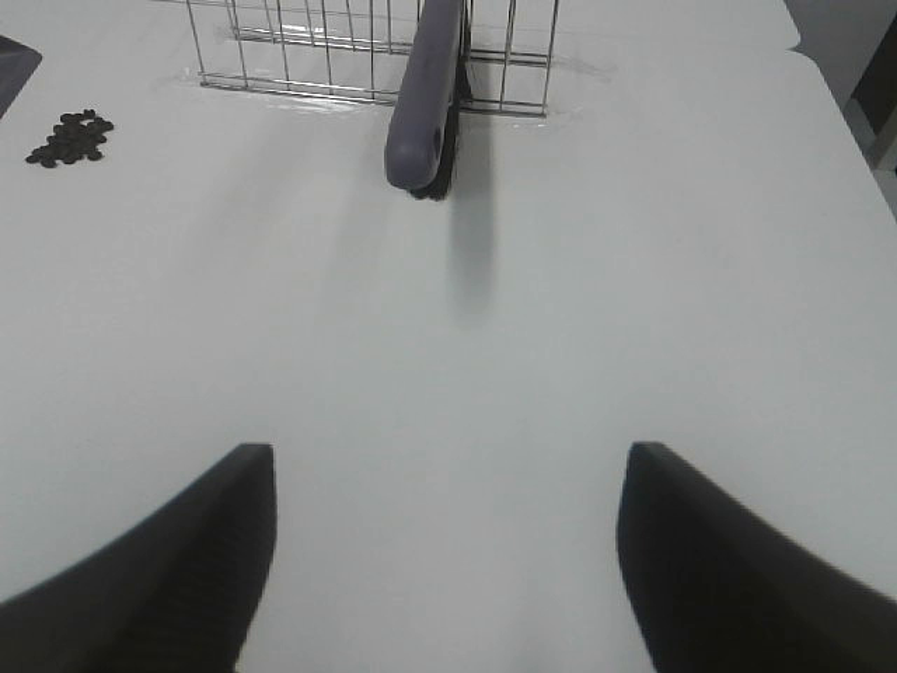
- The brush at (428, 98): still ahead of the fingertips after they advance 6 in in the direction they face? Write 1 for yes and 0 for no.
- 1
